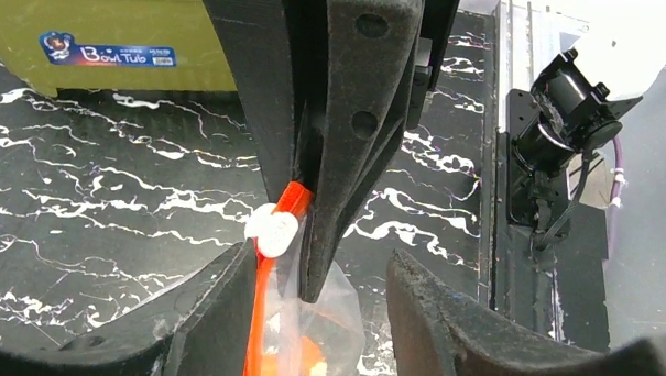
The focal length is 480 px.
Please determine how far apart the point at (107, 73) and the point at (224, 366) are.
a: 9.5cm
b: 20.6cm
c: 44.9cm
c
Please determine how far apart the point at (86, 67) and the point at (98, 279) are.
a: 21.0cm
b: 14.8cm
a
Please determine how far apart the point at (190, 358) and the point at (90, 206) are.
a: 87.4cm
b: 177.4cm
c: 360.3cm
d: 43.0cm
d
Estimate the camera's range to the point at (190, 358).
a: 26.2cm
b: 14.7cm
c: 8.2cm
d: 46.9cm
c
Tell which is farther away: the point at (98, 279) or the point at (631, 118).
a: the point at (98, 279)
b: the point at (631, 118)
b
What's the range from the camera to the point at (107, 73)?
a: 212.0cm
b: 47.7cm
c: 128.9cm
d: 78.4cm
b
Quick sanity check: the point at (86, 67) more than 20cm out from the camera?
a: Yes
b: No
a
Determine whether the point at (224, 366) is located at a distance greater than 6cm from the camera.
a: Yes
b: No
a
